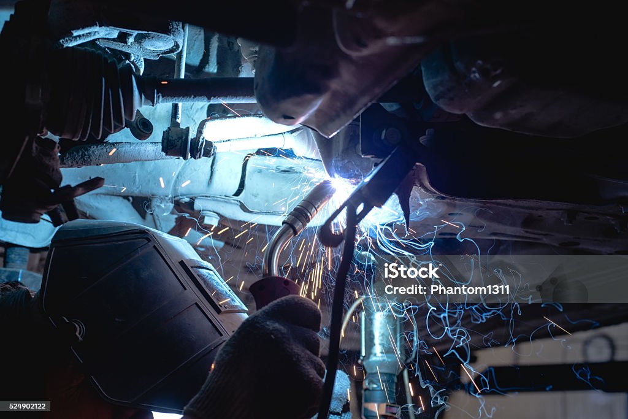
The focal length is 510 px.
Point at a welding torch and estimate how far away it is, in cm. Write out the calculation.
Pixel: (283, 239)
Endpoints: (257, 308), (324, 180)
Apparent span = √((324 - 257)² + (308 - 180)²) = 144 px
Actual span ≈ 17.1 cm
Depth = focal length × actual span / apparent span = 510 × 17.1 / 144 = 60.6 cm
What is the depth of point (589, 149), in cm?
60.0
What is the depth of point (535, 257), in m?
0.942
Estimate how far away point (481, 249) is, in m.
0.982
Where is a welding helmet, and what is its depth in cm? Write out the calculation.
Pixel: (138, 310)
Endpoints: (57, 233), (206, 376)
Apparent span = √((206 - 57)² + (376 - 233)²) = 207 px
Actual span ≈ 26.8 cm
Depth = focal length × actual span / apparent span = 510 × 26.8 / 207 = 66.0 cm
